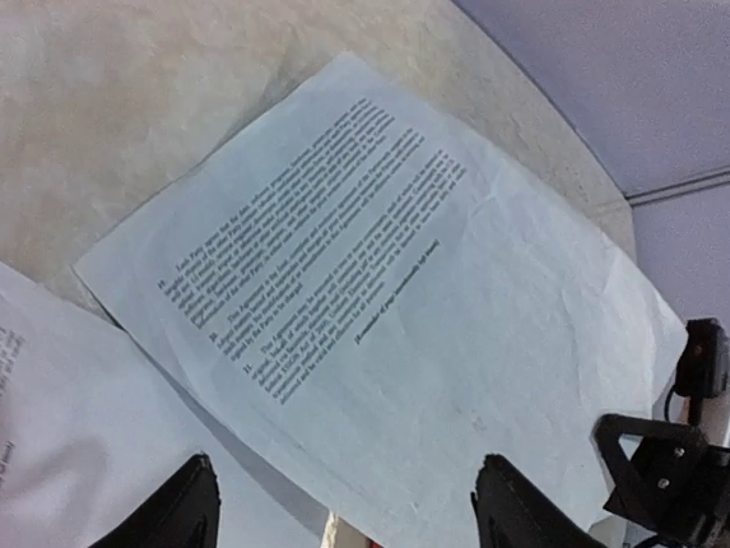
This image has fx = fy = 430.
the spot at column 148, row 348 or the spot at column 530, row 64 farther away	spot at column 530, row 64
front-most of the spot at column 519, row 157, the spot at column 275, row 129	spot at column 275, row 129
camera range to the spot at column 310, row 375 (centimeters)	20.5
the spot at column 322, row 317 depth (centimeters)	21.4
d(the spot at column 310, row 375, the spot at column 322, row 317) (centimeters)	2.9
